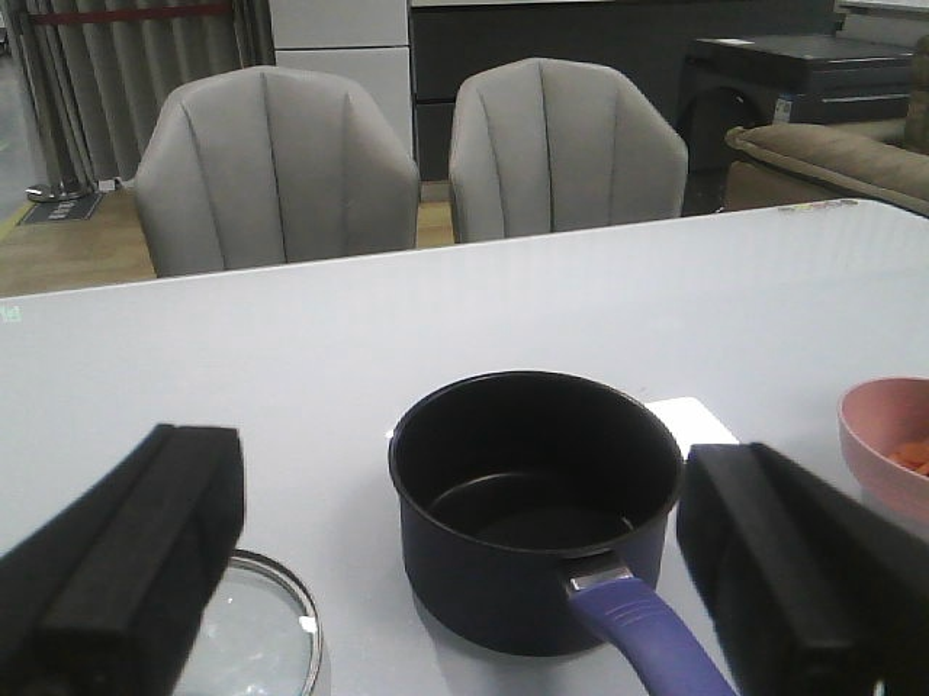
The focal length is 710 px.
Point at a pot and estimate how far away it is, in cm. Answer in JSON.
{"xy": [537, 479], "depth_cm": 51.4}
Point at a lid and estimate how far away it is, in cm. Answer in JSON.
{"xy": [259, 641], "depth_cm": 40.8}
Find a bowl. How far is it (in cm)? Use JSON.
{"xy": [881, 412], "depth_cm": 52.5}
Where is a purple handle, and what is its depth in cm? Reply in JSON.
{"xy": [620, 609], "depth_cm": 31.0}
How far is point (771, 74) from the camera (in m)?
2.035
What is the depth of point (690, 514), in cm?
10.3
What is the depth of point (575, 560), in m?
0.348
